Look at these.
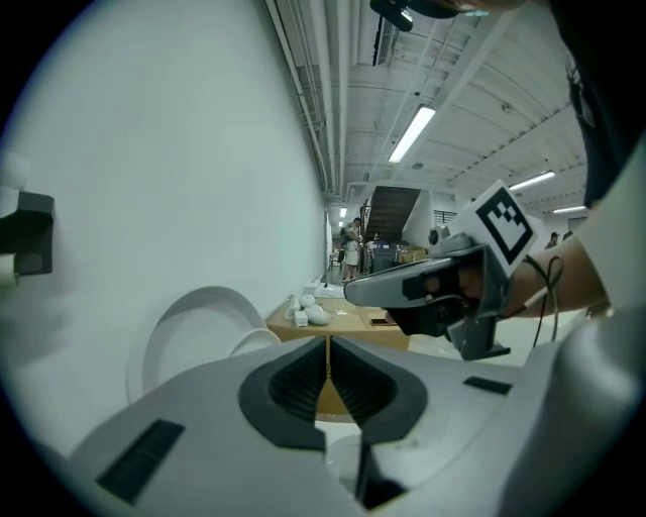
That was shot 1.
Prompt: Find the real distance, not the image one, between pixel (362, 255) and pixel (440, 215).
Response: 2.66 meters

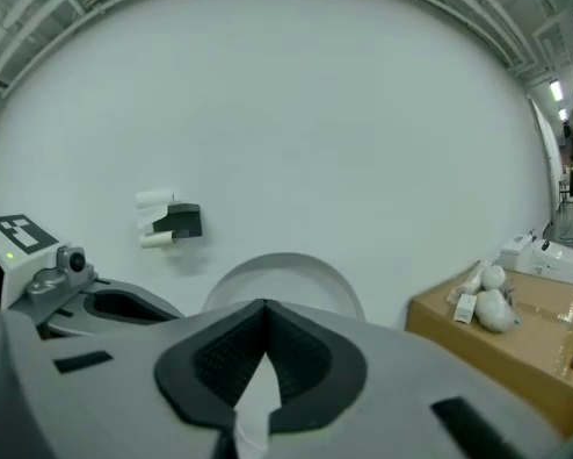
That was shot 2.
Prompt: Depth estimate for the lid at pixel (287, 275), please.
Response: 0.37 meters

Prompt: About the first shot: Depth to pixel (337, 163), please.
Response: 2.43 meters

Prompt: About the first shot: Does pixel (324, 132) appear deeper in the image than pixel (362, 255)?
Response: no

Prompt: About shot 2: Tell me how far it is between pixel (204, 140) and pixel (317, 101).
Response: 0.40 meters

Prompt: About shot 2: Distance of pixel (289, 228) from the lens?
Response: 0.54 meters

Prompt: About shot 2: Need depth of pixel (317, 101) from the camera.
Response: 0.51 meters

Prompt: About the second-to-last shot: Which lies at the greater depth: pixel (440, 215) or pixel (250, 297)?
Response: pixel (440, 215)

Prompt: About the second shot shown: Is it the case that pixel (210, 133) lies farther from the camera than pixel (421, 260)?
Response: no

